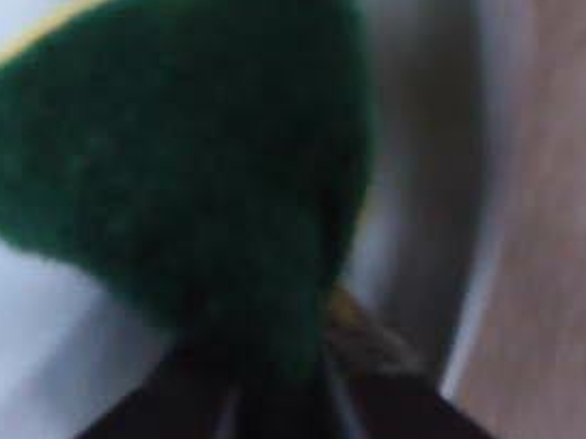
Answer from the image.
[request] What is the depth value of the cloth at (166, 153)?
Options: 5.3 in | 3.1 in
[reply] 5.3 in
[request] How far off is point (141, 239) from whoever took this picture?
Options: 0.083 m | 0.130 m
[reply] 0.130 m
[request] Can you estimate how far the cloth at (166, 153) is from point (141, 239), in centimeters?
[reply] 1.3 cm
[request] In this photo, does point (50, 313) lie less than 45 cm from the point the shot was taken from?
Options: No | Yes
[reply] Yes
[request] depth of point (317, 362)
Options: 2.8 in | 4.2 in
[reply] 4.2 in
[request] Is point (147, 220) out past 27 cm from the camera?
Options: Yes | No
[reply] No
